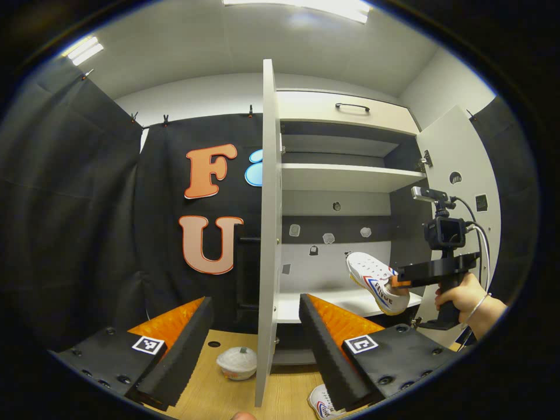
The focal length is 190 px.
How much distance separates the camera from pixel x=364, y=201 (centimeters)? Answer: Roughly 68.3 cm from the viewpoint.
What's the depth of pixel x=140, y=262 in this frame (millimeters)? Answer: Roughly 710 mm from the viewpoint.
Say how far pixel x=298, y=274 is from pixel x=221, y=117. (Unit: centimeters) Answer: Straight line: 99.4 cm.
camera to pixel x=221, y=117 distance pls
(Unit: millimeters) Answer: Close to 912 mm.
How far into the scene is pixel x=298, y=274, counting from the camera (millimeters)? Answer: 647 mm or so.
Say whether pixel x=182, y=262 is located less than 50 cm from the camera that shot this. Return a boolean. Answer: false
